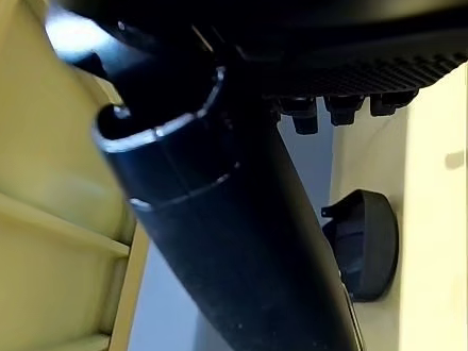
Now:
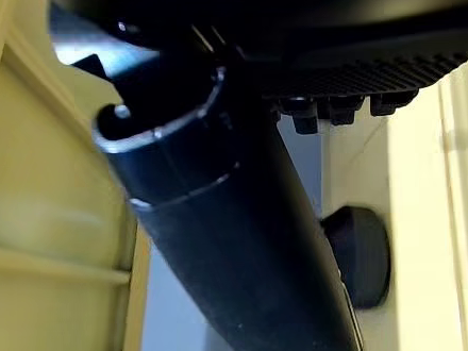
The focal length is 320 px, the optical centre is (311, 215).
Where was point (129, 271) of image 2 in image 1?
[128, 246]
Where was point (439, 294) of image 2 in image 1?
[449, 288]
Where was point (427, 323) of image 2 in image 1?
[432, 319]
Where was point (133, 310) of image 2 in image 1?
[128, 284]
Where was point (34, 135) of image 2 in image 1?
[48, 87]
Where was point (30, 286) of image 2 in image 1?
[27, 241]
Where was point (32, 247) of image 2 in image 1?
[33, 201]
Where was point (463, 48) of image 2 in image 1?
on the gripper
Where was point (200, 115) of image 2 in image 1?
on the gripper
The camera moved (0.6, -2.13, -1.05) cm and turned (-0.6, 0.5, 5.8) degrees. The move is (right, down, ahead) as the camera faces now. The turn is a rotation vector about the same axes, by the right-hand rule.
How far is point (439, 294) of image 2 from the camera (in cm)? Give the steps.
Match in image 1: (449, 288)
Lens distortion: small
Corrected for the turn = (449, 288) rotated by (0.6, -0.5, -5.8) degrees = (452, 270)
Shift in y = 270 - 294 = -24 px
Pixels from centre = 270 - 215 = 55 px
Depth = (focal length · move down - pixels from centre · move ahead) / shift = (320 · (-2.13) - 55 · (-1.05)) / (-24) = (-681.6 - (-57.75)) / (-24) = -623.85 / (-24) = 26.0 cm
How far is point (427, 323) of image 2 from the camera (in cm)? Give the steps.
Match in image 1: (432, 319)
Lens distortion: small
Corrected for the turn = (432, 319) rotated by (0.6, -0.5, -5.8) degrees = (438, 302)
Shift in y = 302 - 323 = -21 px
Pixels from centre = 302 - 215 = 87 px
Depth = (focal length · move down - pixels from centre · move ahead) / shift = (320 · (-2.13) - 87 · (-1.05)) / (-21) = (-681.6 - (-91.35)) / (-21) = -590.25 / (-21) = 28.1 cm
